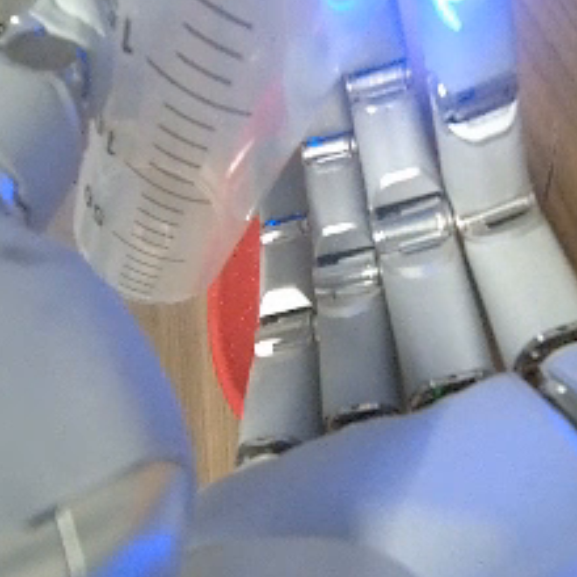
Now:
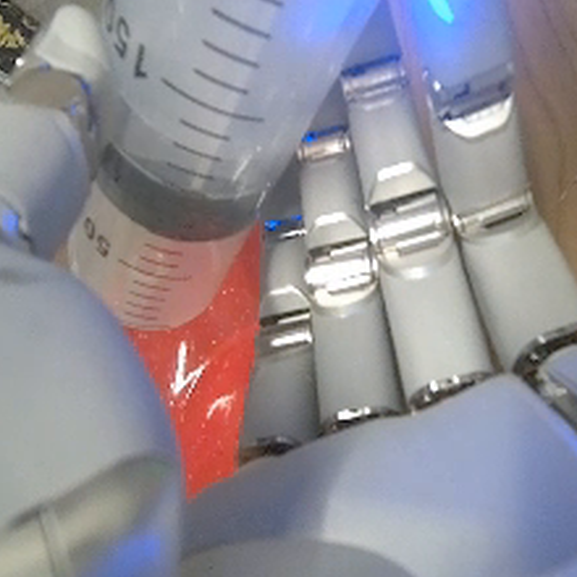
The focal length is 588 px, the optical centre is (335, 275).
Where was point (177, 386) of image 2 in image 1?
hidden
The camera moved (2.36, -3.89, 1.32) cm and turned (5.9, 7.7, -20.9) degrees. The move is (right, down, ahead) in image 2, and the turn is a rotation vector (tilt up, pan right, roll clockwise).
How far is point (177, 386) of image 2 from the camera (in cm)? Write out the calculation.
In image 1: hidden, so can't triangulate
Estimated depth ≈ 30.7 cm
